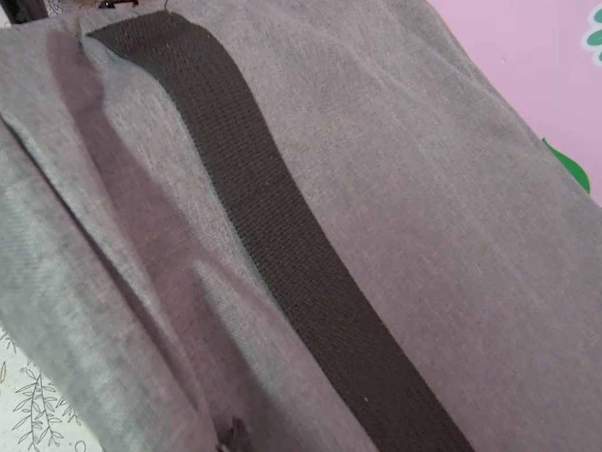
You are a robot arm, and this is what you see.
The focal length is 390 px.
Are the camera and the point at (572, 99) separated by more than 20 centimeters?
a) No
b) Yes
b)

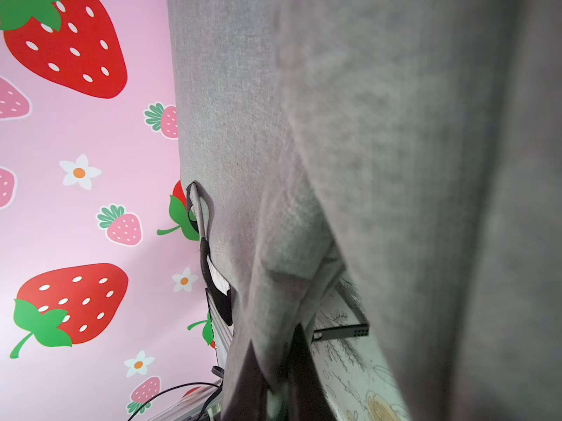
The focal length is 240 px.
Are the camera and the point at (59, 82) separated by more than 70 centimeters?
a) Yes
b) No
b)

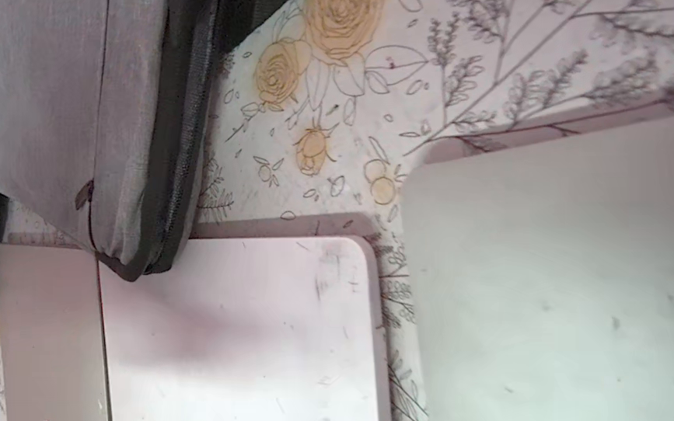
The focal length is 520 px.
Are the camera and the point at (169, 320) separated by more than 10 centimeters?
a) No
b) Yes
b)

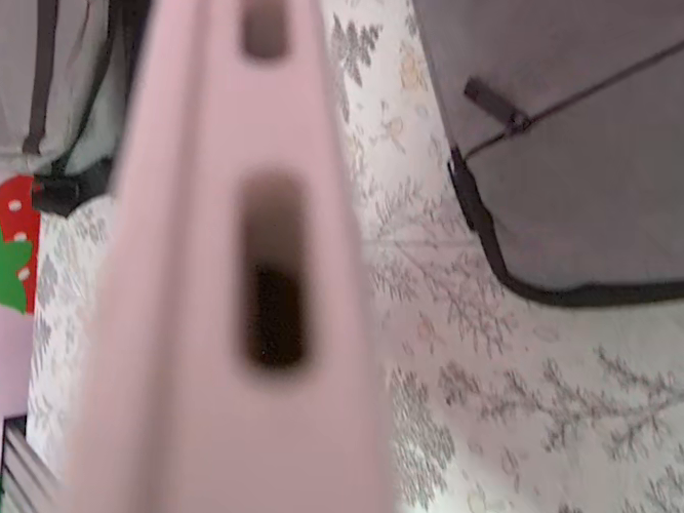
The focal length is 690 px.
Are the camera and the point at (599, 89) separated by more than 15 centimeters?
a) Yes
b) No
a)

